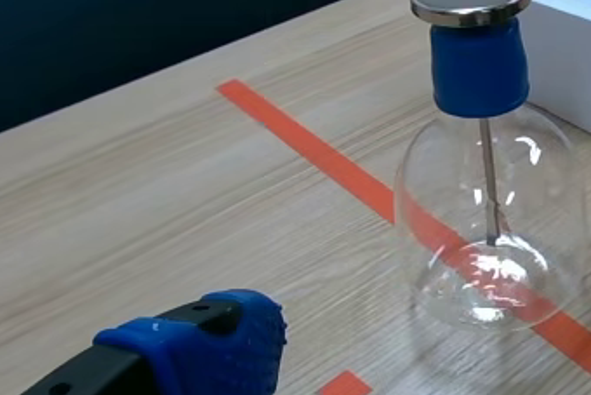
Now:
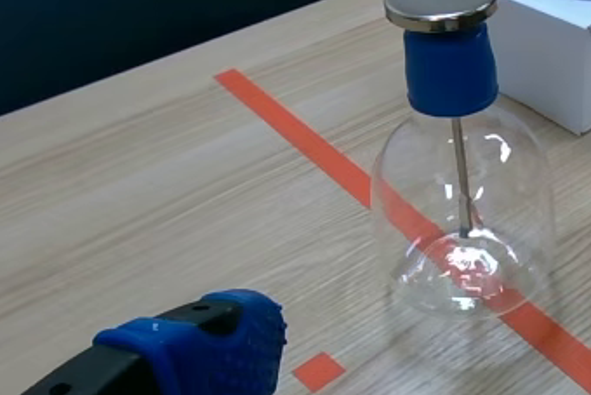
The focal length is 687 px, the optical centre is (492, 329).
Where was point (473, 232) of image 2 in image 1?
[500, 239]
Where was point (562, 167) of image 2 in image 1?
[583, 170]
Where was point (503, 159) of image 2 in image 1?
[533, 161]
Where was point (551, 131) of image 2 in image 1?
[572, 132]
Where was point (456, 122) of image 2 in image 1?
[484, 123]
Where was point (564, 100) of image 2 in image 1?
[581, 100]
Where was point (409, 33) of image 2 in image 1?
[436, 29]
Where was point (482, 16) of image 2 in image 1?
[514, 10]
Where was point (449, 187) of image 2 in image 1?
[478, 191]
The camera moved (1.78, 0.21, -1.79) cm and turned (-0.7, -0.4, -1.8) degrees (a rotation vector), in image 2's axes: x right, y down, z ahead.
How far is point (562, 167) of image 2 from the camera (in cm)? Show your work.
In image 1: (583, 170)
Lens distortion: small
With the camera's turn undone = (583, 170) rotated by (0.7, 0.4, 1.8) degrees = (593, 164)
Shift in x = 593 − 562 = 31 px
Pixels from centre = 593 − 492 = 101 px
Depth = (focal length × move right − pixels from centre × move ahead) / shift = (687 × 1.78 − 101 × (-1.79)) / 31 = (1222.86 − (-180.79)) / 31 = 1403.65 / 31 = 45.3 cm
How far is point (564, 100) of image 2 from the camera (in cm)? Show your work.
In image 1: (581, 100)
Lens distortion: small
With the camera's turn undone = (581, 100) rotated by (0.7, 0.4, 1.8) degrees = (594, 93)
Shift in x = 594 − 564 = 30 px
Pixels from centre = 594 − 492 = 102 px
Depth = (focal length × move right − pixels from centre × move ahead) / shift = (687 × 1.78 − 102 × (-1.79)) / 30 = (1222.86 − (-182.58)) / 30 = 1405.44 / 30 = 46.8 cm
